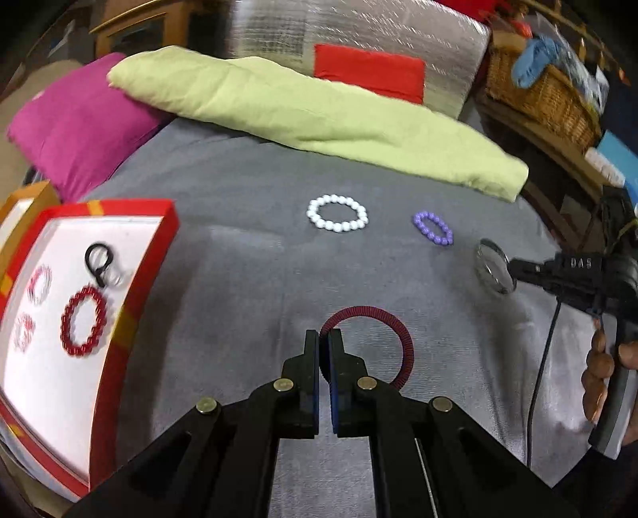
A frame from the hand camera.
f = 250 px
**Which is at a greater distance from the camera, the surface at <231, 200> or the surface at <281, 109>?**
the surface at <281, 109>

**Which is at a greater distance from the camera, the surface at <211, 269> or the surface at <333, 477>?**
the surface at <211, 269>

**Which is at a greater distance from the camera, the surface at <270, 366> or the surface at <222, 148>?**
the surface at <222, 148>

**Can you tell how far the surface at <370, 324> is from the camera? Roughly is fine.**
approximately 19 centimetres

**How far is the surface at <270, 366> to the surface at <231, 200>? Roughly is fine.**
approximately 19 centimetres

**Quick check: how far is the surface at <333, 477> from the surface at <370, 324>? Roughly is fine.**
approximately 12 centimetres

